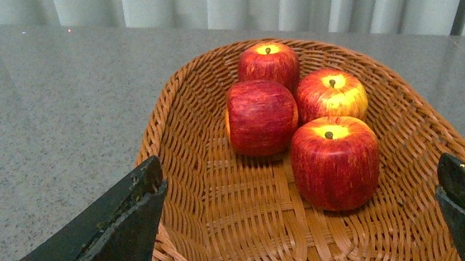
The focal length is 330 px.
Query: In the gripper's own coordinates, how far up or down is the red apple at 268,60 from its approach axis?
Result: Down 0.075 m.
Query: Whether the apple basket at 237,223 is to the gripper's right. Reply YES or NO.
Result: NO.
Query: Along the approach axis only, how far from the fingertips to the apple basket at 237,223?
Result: Approximately 0.086 m.
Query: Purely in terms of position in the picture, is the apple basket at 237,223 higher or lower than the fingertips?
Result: Lower.
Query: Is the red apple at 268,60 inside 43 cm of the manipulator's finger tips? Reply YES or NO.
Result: YES.
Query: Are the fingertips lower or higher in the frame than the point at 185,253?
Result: Higher.
